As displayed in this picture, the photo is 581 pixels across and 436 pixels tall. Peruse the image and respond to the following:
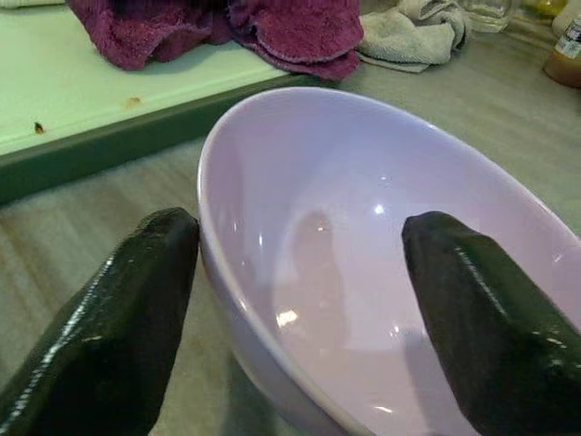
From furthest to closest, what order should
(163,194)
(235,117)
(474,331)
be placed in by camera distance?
(163,194) > (235,117) > (474,331)

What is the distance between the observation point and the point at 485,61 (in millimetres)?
343

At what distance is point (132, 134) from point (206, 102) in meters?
0.046

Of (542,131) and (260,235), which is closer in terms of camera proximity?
(260,235)

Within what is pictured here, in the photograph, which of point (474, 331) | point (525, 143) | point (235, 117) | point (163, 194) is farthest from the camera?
point (525, 143)

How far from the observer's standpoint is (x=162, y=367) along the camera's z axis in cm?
7.1

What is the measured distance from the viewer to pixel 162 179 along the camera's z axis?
0.671 feet

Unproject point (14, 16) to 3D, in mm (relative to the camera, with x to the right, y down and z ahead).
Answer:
(-211, -151, 287)

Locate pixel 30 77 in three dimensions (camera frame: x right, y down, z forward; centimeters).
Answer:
(-16.1, -8.4, 22.9)

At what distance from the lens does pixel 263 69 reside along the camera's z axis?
257 mm

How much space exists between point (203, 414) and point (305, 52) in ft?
0.735

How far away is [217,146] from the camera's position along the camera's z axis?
0.119m

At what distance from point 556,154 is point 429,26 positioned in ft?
0.489

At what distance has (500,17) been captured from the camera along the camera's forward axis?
0.394 meters

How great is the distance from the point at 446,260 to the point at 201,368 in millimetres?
102

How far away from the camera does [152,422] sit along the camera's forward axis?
0.069 m

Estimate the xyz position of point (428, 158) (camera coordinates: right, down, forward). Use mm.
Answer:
(61, -24, 160)

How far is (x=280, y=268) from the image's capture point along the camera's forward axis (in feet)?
0.490

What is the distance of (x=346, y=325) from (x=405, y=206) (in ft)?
0.194

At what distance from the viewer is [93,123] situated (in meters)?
0.200

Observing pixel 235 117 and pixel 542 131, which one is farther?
pixel 542 131

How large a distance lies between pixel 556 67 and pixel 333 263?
31.1 cm

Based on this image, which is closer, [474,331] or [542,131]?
[474,331]
